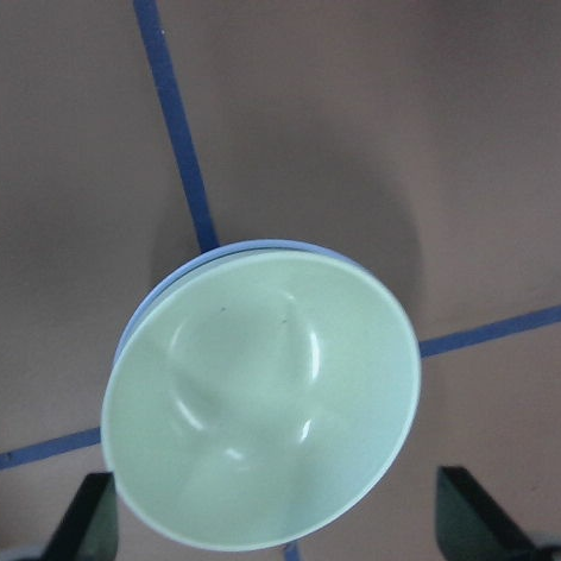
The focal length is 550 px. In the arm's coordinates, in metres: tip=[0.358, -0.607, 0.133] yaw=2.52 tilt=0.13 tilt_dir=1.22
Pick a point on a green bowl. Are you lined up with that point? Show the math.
Green bowl: at (259, 404)
Spot straight below the gripper: (246, 340)
Error right in the picture ≈ 0.007 m
Error up in the picture ≈ -0.037 m
Picture right, in the arm's axes = (cos(yaw), sin(yaw)) = (cos(2.52), sin(2.52)) = (-0.813, 0.582)
Picture up, in the arm's axes = (-sin(yaw), cos(yaw)) = (-0.582, -0.813)
Move = error right × picture right + error up × picture up = 0.007 × (-0.813, 0.582) + (-0.037) × (-0.582, -0.813) = (0.016, 0.034) m
New position = tip + move = (0.358, -0.607) + (0.016, 0.034) = (0.374, -0.573) m
Distance to move = √(0.016² + 0.034²) = 0.038 m
Lined up (within 0.02 m)? 0.038 ≥ 0.02, so no
